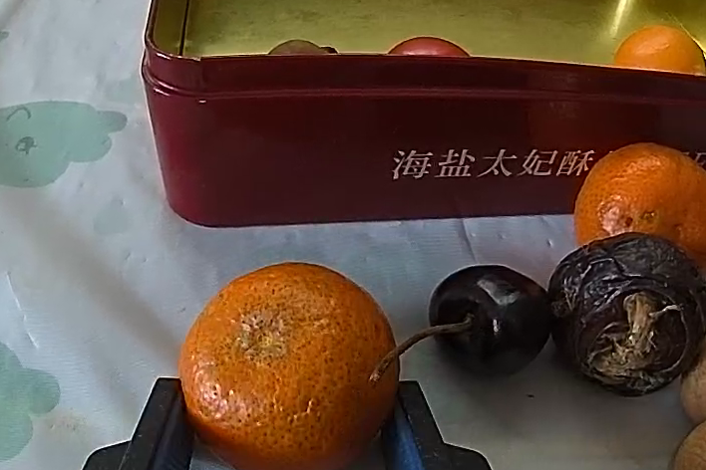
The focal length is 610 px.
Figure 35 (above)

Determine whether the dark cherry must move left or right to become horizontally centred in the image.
left
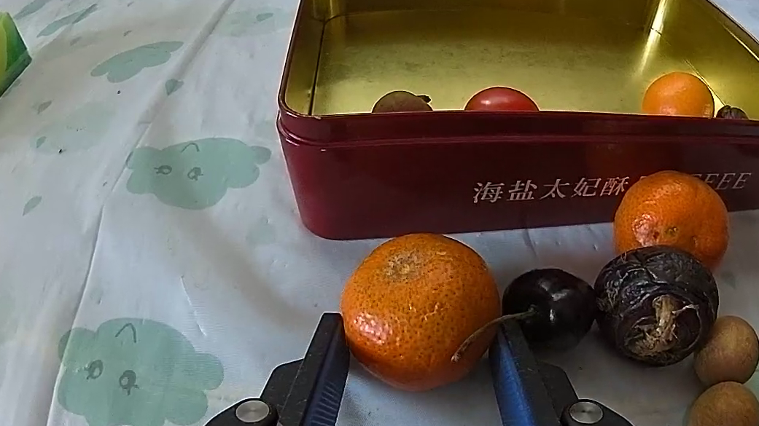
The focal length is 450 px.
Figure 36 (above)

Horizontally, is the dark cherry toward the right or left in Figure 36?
right
